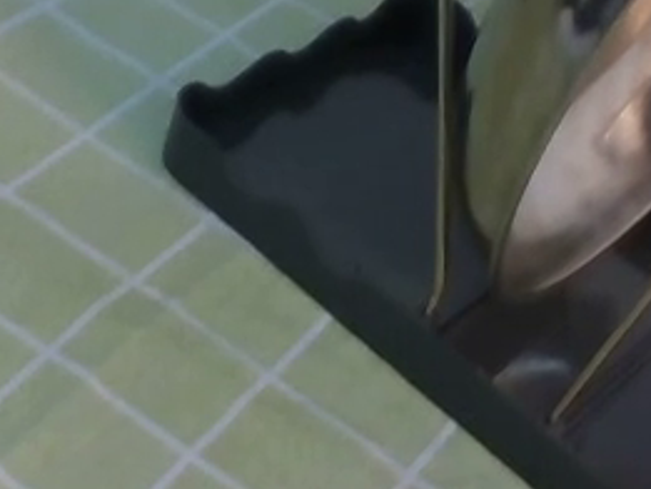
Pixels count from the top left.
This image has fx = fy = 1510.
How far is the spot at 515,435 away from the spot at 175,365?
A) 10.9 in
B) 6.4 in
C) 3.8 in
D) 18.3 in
C
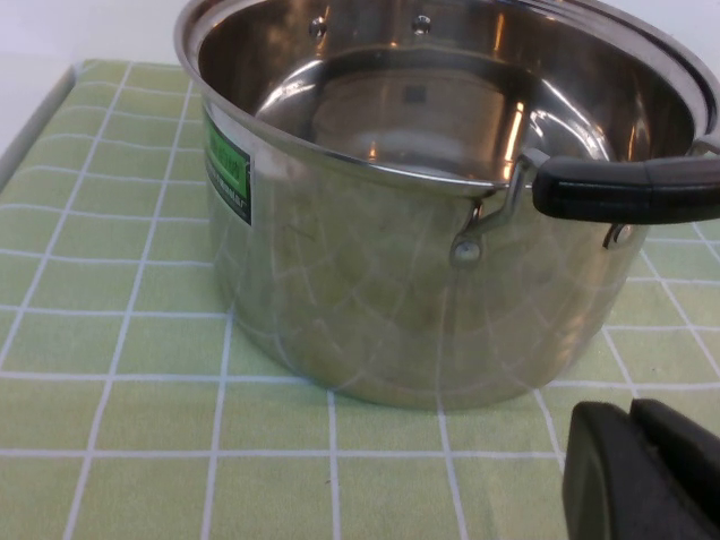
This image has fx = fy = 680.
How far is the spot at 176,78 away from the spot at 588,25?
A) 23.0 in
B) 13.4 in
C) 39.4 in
B
